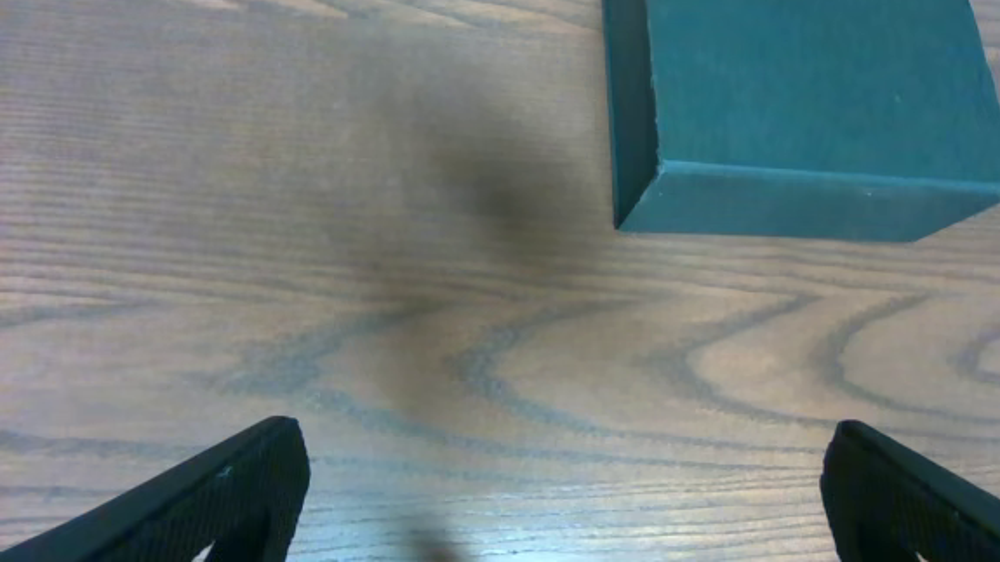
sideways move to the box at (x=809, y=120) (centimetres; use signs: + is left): -12.5
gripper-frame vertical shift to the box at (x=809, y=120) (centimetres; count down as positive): -0.6
